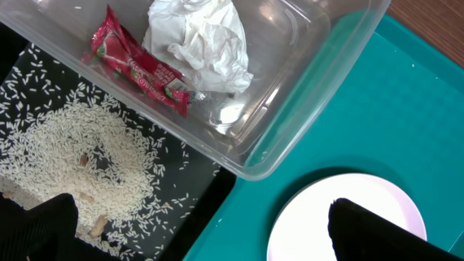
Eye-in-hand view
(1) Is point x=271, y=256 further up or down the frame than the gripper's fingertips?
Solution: down
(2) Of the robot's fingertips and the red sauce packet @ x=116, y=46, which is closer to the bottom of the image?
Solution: the robot's fingertips
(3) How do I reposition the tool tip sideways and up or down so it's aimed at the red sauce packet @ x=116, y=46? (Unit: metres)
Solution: 0.084 m to the left, then 0.020 m up
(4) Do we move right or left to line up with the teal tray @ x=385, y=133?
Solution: right
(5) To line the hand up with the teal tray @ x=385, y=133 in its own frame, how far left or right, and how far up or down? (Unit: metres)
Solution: 0.213 m to the right, then 0.083 m down
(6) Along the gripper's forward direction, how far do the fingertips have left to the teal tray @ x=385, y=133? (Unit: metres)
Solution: roughly 0.198 m
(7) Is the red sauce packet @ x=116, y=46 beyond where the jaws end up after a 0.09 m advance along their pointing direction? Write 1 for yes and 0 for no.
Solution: 1
